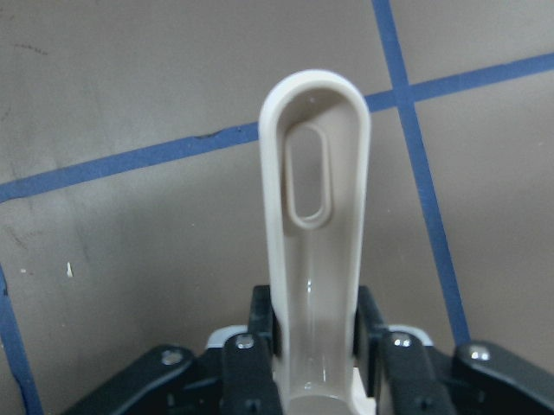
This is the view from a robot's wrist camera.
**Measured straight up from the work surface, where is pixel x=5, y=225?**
About 0.000 m.

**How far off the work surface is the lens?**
About 0.221 m.

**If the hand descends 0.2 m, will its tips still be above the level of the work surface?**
No.

